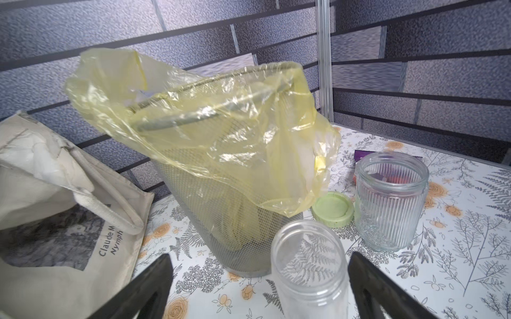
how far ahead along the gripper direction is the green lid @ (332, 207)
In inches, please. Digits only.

8.7

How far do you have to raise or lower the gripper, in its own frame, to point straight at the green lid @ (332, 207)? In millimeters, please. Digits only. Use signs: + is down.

159

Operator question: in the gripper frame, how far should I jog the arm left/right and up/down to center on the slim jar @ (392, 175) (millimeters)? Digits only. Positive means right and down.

[194, 50]

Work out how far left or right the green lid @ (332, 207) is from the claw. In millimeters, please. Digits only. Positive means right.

151

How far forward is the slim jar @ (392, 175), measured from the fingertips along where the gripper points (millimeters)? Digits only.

158

